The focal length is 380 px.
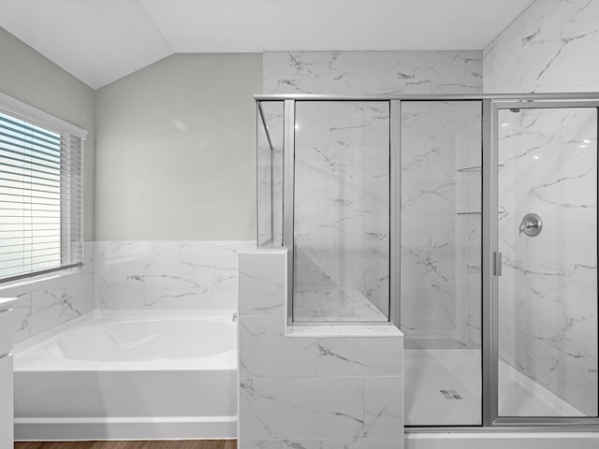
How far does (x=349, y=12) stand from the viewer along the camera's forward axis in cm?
262

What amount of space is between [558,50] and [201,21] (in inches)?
91.7

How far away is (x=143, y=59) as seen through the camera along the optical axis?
120 inches

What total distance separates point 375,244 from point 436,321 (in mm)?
481

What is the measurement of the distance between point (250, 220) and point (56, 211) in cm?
143

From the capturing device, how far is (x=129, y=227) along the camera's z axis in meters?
3.16

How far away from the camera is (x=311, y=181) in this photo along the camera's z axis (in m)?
1.85

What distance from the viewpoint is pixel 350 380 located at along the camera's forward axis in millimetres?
1744

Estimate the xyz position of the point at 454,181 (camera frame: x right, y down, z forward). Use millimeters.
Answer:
(759, -209, 1850)

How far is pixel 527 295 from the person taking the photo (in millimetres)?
1858

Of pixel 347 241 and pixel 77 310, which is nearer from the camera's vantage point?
pixel 347 241

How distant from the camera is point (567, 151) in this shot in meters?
1.85

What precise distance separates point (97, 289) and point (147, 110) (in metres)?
1.55

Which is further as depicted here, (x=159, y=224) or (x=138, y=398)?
(x=159, y=224)

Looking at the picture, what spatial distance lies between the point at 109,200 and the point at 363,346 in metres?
2.48

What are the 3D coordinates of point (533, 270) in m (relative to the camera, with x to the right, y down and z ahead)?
(1.16, 0.23, 1.87)

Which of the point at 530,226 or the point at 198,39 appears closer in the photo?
the point at 530,226

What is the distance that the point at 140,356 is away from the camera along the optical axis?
2.86m

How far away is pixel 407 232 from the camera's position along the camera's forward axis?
1.86 meters

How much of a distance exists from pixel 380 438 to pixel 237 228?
76.3 inches

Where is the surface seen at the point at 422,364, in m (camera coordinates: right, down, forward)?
(0.62, 0.71, 1.91)
